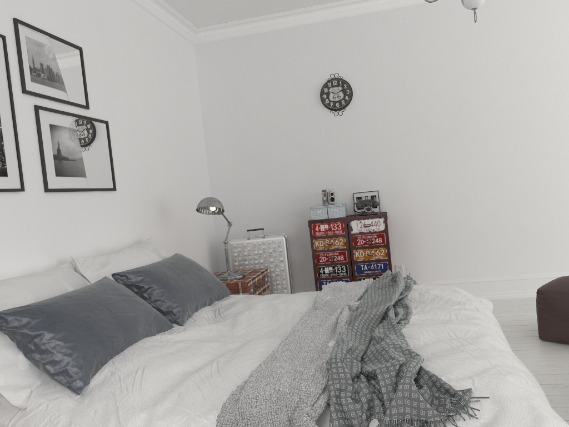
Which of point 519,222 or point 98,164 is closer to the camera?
point 98,164

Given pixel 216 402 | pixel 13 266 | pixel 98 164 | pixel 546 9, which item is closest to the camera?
pixel 216 402

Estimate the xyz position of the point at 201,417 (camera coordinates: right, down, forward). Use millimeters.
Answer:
(-277, 684, 1655)

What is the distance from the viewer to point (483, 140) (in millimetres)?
4686

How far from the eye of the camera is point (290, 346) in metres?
2.09

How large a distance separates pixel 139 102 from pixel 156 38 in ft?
2.59

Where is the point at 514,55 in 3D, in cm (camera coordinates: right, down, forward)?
(214, -147, 459)

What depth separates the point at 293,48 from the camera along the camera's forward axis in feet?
16.5

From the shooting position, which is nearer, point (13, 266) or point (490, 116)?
point (13, 266)

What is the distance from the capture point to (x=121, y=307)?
7.56 ft

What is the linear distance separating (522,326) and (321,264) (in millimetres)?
1815

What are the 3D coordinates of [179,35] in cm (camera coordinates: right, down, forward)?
(-104, -175, 486)

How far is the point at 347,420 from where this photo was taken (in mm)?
1504

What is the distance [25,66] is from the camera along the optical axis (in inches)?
106

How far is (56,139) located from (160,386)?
1720mm

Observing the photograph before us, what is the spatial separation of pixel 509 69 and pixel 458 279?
2040mm

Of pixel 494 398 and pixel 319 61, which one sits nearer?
pixel 494 398

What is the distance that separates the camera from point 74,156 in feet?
9.95

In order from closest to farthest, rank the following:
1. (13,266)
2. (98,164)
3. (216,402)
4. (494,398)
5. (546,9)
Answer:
1. (494,398)
2. (216,402)
3. (13,266)
4. (98,164)
5. (546,9)

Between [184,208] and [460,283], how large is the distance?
275 cm

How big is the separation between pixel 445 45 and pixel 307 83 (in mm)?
1377

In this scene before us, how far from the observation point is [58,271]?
2499 mm

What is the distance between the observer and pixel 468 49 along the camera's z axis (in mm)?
4668
